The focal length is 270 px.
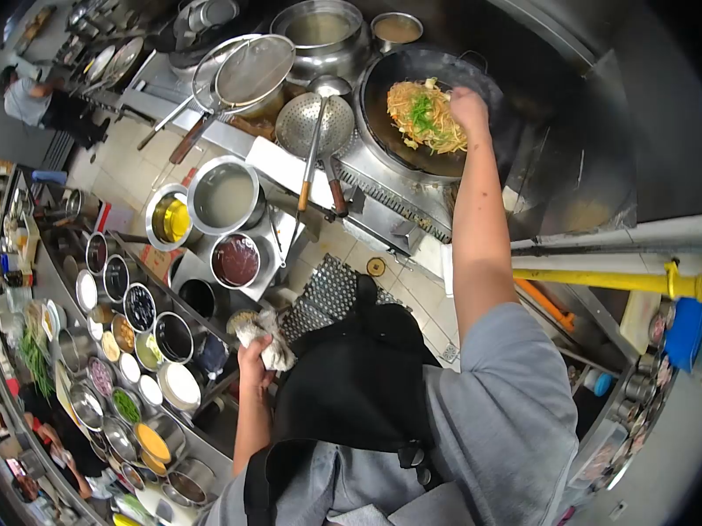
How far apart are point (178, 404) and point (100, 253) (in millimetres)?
645

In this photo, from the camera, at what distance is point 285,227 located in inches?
39.09

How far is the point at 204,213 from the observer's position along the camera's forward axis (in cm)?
89.5

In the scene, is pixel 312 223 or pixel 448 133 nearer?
pixel 448 133

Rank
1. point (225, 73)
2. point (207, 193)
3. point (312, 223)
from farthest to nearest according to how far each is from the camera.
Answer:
point (312, 223) → point (207, 193) → point (225, 73)

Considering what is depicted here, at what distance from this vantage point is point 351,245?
1.475 metres

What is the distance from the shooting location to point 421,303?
4.776 feet

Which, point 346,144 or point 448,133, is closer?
point 448,133

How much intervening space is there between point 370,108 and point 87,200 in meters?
1.741

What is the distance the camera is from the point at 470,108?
39.9 cm

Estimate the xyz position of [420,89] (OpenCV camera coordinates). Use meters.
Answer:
(0.217, -0.523, 0.674)

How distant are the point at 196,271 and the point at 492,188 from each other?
1.314 m

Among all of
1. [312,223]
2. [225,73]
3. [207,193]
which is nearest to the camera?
[225,73]

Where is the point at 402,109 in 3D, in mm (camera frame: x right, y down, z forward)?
(153, -445, 680)

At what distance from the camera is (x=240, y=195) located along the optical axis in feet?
3.055

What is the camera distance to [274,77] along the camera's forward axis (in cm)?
54.7

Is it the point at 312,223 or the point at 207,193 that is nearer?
the point at 207,193

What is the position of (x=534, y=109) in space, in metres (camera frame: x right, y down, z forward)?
(0.652, -0.541, 0.669)

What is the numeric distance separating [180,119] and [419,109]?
843 mm

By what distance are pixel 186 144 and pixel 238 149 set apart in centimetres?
21.9

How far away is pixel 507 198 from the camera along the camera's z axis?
710mm

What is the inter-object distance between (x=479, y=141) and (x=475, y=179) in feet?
0.242

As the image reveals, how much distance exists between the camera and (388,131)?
686 millimetres
